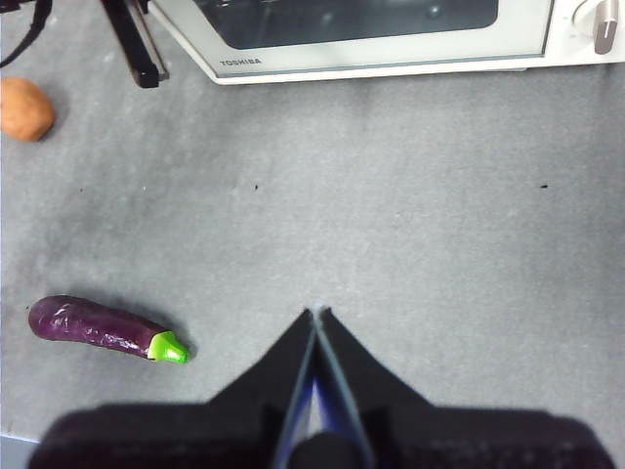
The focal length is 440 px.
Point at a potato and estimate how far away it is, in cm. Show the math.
Position in the image: (24, 108)
Edges: (28, 80), (28, 141)
Size in pixels = 141 - 80 = 61 px
True size: about 7.2 cm
Depth = focal length * true size / size in pixels = 440 * 7.2 / 61 = 51.9 cm
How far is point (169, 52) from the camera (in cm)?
51.4
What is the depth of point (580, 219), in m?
0.328
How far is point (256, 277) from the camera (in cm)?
39.4
